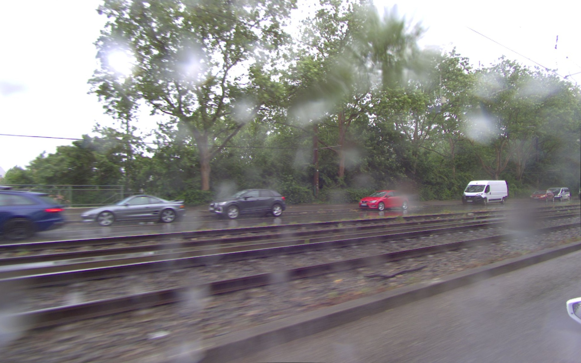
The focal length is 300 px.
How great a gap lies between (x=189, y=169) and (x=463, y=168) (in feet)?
122

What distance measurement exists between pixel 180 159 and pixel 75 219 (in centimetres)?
1025

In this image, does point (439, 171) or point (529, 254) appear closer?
point (529, 254)

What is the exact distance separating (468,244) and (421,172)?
3067cm

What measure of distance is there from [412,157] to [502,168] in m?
34.7

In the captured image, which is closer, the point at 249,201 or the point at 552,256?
the point at 552,256

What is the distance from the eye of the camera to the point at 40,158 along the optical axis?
56.8ft

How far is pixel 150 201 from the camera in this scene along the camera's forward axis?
13116 millimetres

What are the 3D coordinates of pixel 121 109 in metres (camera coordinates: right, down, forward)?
(-11.96, -4.99, 20.78)

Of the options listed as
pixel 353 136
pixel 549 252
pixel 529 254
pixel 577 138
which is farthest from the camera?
pixel 577 138

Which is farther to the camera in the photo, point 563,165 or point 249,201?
point 563,165

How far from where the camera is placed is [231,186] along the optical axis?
21940 mm

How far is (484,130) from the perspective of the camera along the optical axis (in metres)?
34.7

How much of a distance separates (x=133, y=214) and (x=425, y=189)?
99.5ft

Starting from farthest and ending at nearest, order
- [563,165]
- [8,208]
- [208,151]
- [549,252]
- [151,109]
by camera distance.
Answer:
[563,165]
[208,151]
[151,109]
[8,208]
[549,252]

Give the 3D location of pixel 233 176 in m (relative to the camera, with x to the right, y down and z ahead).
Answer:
(-4.46, -0.52, 22.54)

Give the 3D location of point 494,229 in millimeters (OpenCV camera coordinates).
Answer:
(6785, 1468, 10032)

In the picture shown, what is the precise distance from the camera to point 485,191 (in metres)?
29.7

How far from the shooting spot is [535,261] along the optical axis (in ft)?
19.7

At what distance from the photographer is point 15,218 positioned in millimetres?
8524

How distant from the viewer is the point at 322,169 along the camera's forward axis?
95.7 ft

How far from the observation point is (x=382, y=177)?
30.8m

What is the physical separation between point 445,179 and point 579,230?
27.3 metres
